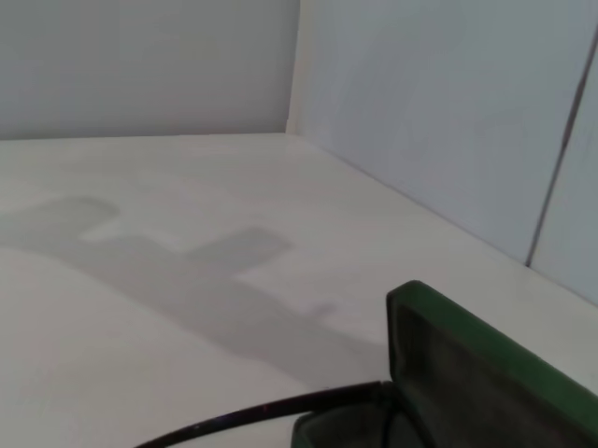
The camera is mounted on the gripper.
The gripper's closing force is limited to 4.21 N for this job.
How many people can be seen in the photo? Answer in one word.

Zero

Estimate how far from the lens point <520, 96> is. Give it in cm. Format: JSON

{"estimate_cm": 44.6}

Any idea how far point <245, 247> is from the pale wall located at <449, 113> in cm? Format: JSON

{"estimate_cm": 22.5}

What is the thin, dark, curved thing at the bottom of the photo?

It looks like a black cable

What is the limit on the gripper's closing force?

The gripper's closing force is limited to 4.21 N.

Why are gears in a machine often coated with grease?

Grease reduces friction and wear between the gear teeth.

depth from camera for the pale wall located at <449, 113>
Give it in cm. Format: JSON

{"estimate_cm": 51.1}

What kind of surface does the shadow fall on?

A plain, pale flat surface

